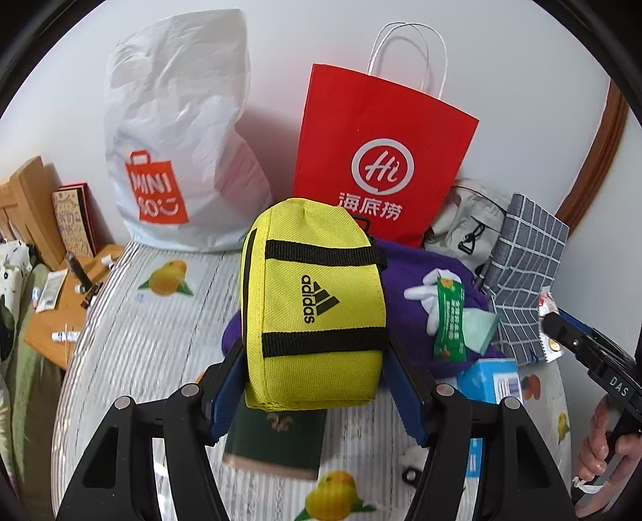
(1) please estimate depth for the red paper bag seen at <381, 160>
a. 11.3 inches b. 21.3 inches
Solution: a
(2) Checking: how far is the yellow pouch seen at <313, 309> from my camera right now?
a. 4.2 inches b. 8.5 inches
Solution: a
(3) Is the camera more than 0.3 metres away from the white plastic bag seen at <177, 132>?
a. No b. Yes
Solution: a
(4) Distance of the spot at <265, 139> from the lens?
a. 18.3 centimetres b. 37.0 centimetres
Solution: b
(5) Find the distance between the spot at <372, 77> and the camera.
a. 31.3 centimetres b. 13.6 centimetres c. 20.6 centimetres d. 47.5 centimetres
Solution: c
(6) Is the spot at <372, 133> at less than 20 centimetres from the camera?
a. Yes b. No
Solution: b
